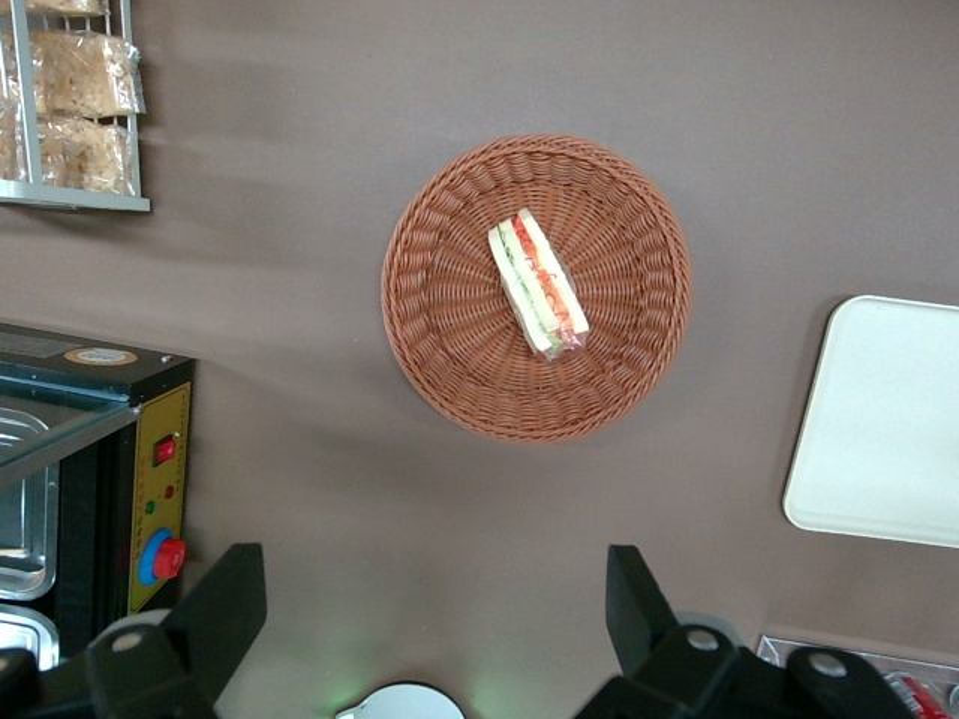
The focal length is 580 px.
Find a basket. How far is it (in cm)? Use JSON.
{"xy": [450, 351], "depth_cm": 61.0}
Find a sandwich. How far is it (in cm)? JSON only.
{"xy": [537, 283], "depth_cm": 51.1}
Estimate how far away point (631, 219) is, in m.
0.560
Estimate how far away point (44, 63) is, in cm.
52.9
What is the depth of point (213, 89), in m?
0.571
